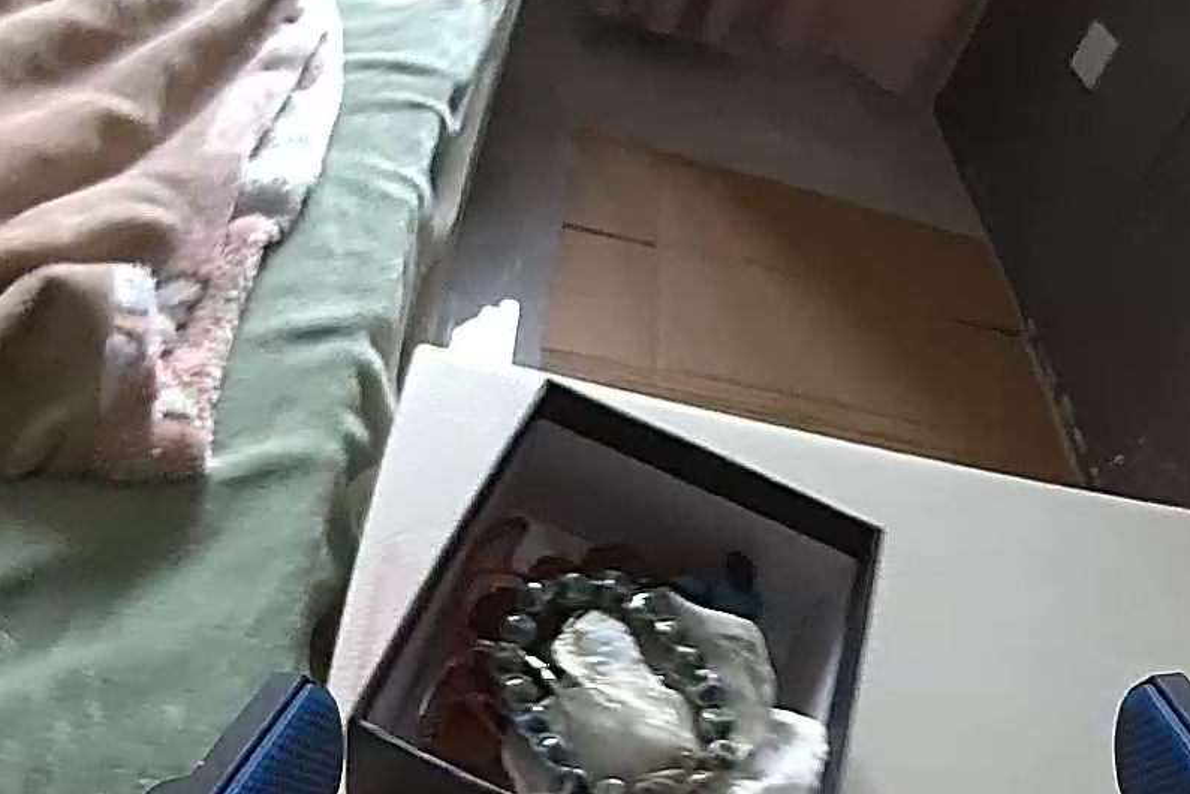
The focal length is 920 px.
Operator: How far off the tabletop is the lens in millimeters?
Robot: It's 232 millimetres up.
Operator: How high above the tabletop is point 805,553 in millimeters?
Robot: Its height is 39 millimetres.
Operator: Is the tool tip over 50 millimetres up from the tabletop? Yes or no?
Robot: yes
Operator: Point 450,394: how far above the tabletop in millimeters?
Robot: Its height is 0 millimetres.
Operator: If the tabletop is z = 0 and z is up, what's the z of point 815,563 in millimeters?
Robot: Its height is 38 millimetres.
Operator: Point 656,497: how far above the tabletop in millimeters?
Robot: It's 37 millimetres up.
